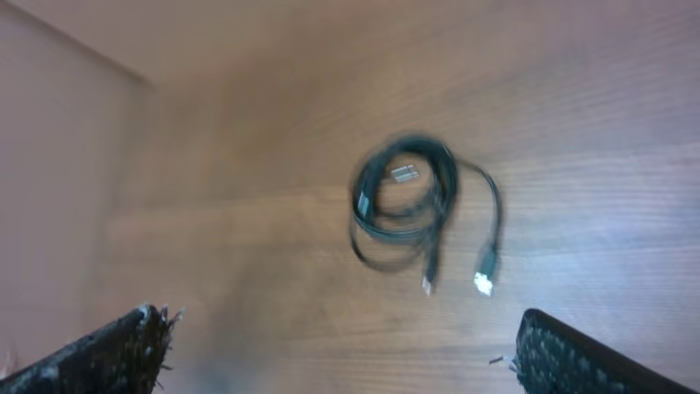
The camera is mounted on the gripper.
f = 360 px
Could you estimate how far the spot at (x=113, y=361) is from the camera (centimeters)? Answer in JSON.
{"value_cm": 7.2}
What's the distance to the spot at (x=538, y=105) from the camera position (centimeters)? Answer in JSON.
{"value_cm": 36.7}
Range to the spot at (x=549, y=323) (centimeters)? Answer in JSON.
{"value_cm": 8.4}
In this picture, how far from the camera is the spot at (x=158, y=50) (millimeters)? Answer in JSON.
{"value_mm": 826}
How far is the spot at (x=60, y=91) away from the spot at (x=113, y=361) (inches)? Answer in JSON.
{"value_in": 41.0}
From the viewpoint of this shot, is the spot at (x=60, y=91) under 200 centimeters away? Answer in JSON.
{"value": true}
